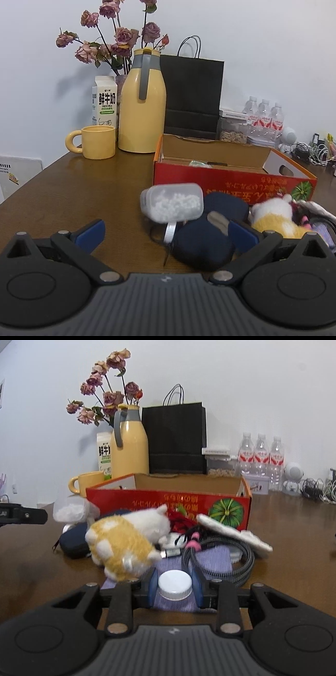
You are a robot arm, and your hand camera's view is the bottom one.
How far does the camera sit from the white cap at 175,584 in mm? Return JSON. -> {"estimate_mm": 117}
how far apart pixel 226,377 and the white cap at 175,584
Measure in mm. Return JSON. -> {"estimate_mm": 836}
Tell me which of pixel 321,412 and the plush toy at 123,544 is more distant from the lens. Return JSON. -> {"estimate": "pixel 321,412"}
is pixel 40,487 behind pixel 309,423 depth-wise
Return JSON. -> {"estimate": true}
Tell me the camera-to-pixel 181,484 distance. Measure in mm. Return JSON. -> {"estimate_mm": 546}
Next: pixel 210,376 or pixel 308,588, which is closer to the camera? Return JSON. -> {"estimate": "pixel 308,588"}
